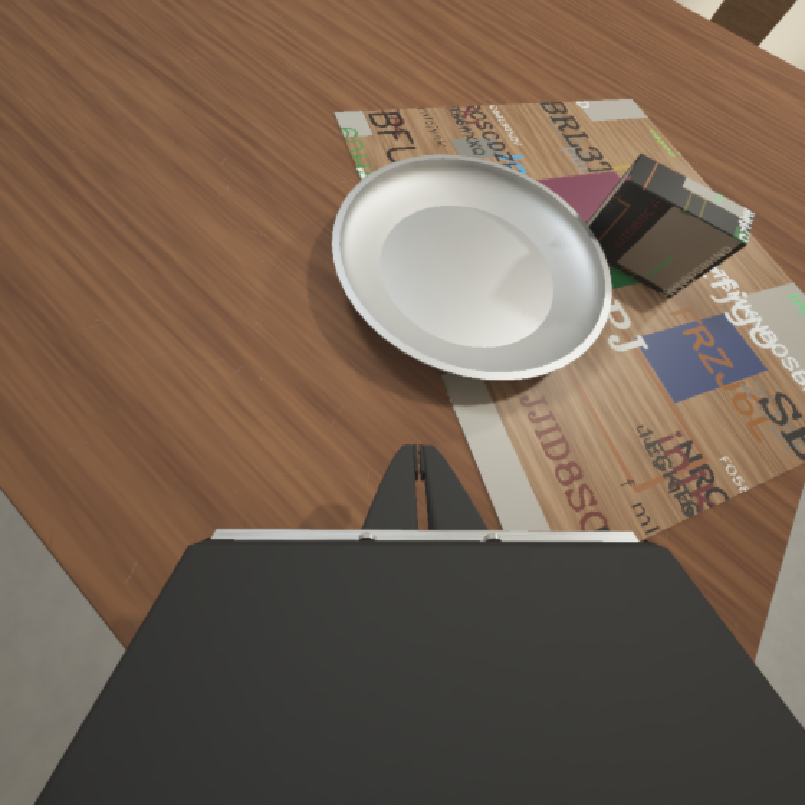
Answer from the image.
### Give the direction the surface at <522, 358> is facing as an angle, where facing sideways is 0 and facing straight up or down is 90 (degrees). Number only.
63

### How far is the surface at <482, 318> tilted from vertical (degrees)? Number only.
90

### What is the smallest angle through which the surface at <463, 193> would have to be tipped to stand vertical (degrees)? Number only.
68

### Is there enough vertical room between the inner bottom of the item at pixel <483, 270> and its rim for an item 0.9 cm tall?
Yes

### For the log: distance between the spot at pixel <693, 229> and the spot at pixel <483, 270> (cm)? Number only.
14.1

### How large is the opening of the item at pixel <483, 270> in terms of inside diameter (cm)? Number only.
18.8

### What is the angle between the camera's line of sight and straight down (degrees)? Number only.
21

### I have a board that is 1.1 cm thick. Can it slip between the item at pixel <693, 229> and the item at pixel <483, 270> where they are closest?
No

